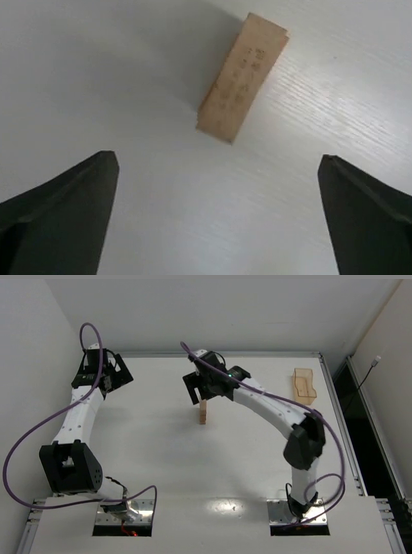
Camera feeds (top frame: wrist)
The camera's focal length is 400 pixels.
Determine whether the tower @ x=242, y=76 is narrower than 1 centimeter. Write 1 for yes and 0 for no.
0
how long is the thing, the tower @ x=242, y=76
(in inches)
3.3 inches.
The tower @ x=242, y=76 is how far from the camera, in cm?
26.9 centimeters.
